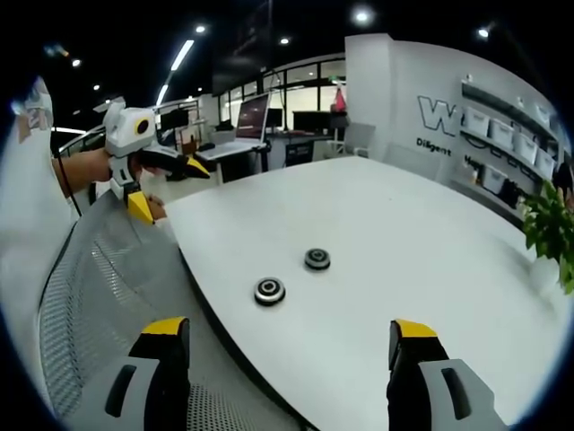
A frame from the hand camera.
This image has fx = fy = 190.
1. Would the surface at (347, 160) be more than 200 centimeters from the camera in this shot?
no
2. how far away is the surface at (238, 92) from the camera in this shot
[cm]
around 392.1 centimeters
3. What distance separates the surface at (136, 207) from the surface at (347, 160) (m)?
around 1.067 meters
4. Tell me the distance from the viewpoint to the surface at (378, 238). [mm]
around 383 millimeters
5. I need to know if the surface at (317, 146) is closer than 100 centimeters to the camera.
no
